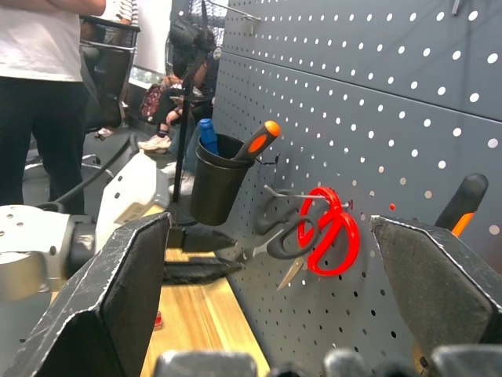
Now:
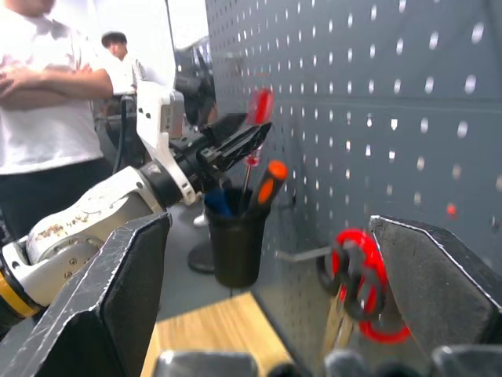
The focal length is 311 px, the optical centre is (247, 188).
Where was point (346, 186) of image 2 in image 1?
[326, 154]
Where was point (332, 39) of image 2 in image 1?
[349, 29]
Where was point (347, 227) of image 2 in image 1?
[319, 187]
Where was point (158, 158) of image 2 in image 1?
moved
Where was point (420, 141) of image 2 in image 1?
[396, 127]
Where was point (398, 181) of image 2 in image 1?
[370, 155]
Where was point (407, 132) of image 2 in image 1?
[388, 118]
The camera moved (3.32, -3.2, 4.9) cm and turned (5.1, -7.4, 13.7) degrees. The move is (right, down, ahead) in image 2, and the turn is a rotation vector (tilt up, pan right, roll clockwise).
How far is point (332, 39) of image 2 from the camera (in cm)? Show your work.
Match in image 1: (349, 29)
Lens distortion: small
With the camera's turn undone = (349, 29) rotated by (-5.1, 7.4, -13.7) degrees = (351, 32)
Shift in x = 351 - 332 = 19 px
Pixels from centre = 351 - 247 = 104 px
Depth = (focal length · move right - pixels from centre · move ahead) / shift = (311 · 3.32 - 104 · 4.9) / 19 = (1032.52 - 509.6) / 19 = 522.92 / 19 = 27.5 cm
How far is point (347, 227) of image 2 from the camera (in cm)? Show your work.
Match in image 1: (319, 187)
Lens distortion: small
With the camera's turn undone = (319, 187) rotated by (-5.1, 7.4, -13.7) degrees = (364, 192)
Shift in y = 192 - 227 = -35 px
Pixels from centre = 192 - 188 = 4 px
Depth = (focal length · move down - pixels from centre · move ahead) / shift = (311 · (-3.2) - 4 · 4.9) / (-35) = (-995.2 - 19.6) / (-35) = -1014.8 / (-35) = 29.0 cm
